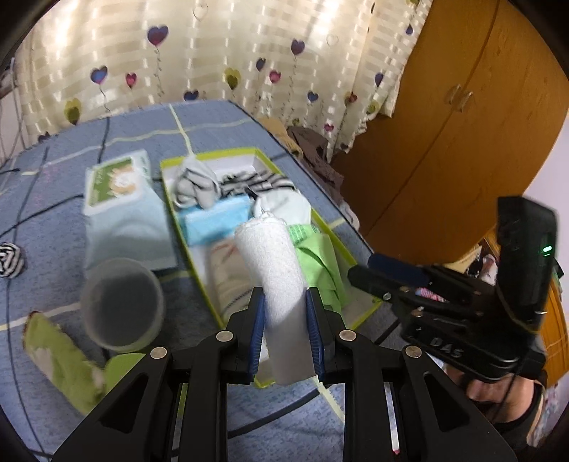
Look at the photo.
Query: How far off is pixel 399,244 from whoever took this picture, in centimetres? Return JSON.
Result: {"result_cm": 94.3}
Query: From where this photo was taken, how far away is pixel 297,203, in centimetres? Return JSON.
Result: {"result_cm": 23.3}
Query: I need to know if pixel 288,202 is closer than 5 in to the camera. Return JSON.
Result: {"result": false}
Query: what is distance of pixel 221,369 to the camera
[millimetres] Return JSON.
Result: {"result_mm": 63}
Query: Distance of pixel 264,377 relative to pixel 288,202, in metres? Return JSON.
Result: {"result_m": 0.173}
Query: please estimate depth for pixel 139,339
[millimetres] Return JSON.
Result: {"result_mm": 107}
